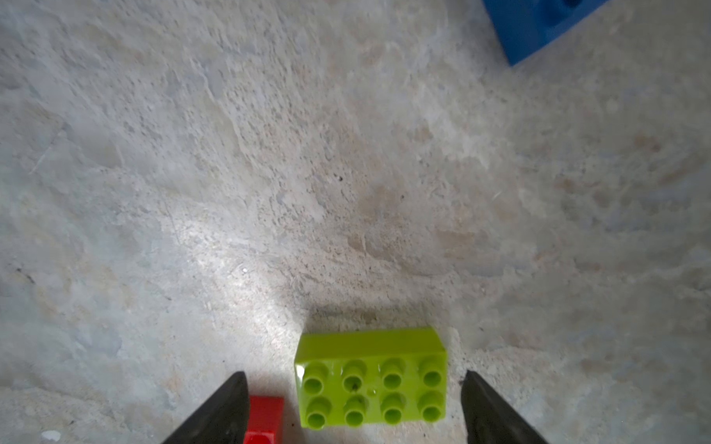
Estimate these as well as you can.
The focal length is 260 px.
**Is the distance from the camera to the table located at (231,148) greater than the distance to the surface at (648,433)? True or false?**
False

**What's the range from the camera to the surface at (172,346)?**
5.0 inches

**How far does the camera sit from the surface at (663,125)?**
4.6 inches

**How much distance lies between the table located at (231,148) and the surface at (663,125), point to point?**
7.3 inches

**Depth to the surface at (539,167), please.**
4.6 inches

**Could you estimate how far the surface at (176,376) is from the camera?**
5.1 inches

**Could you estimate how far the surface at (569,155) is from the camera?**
4.6 inches

